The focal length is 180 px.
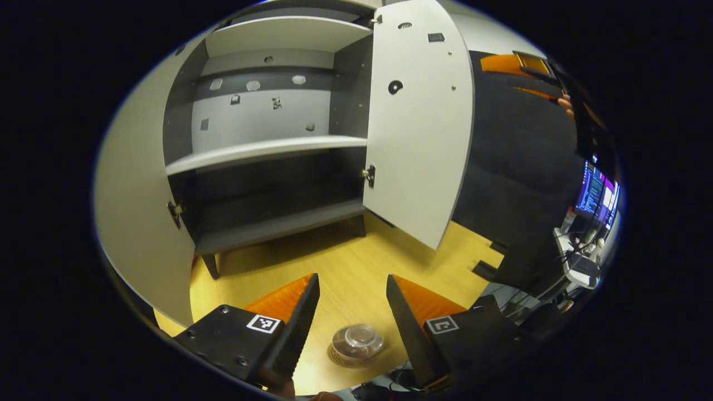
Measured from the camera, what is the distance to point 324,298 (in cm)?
29.9

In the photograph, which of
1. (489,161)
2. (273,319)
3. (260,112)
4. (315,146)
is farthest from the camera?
(489,161)

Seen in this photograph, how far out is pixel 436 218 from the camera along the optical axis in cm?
26.8

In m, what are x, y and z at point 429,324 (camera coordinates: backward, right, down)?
(-0.064, 0.037, 0.069)

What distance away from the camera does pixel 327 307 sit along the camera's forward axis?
0.279 m

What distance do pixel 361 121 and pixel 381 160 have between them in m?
0.154

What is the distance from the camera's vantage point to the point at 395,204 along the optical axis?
34.4 centimetres

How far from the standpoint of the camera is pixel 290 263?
1.237 feet

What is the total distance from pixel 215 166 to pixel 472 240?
0.829 m

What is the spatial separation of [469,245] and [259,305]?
545 mm

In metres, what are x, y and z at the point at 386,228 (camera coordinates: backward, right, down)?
(-0.522, 0.092, 0.084)

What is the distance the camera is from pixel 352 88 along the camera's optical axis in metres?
0.414

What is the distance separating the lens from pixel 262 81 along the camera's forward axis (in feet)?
1.254

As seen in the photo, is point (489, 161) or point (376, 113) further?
point (489, 161)

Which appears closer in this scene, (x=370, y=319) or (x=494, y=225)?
(x=370, y=319)

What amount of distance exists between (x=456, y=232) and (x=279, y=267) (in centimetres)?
52.4

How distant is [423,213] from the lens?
291mm
